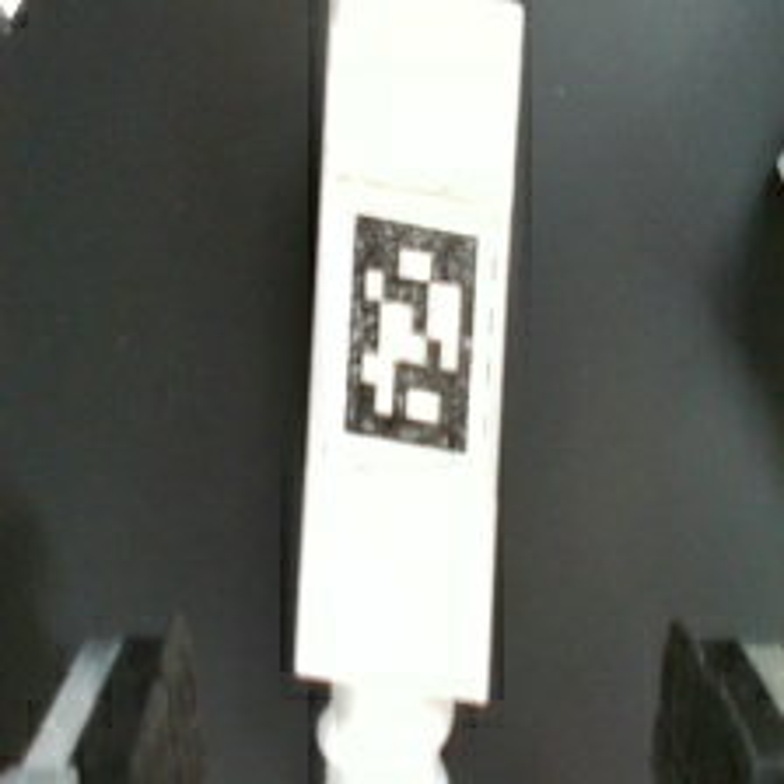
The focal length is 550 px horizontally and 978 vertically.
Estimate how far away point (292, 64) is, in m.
0.116
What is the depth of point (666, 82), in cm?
11.9
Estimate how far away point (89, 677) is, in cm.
7.3
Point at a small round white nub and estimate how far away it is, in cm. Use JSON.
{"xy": [365, 736], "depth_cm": 9.1}
